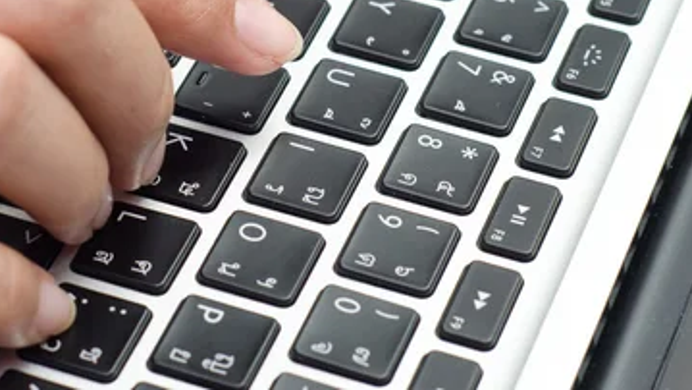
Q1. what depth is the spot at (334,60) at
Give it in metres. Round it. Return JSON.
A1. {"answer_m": 0.36}

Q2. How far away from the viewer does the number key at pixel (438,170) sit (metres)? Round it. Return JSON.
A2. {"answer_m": 0.34}

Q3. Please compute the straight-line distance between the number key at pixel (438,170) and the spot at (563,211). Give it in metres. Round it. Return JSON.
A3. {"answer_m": 0.02}

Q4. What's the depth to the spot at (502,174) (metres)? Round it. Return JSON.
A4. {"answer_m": 0.34}

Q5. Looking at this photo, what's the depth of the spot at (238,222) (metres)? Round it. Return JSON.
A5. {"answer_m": 0.34}

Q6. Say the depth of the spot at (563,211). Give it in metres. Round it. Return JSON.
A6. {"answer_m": 0.34}

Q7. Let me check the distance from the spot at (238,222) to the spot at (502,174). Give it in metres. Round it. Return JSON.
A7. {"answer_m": 0.04}

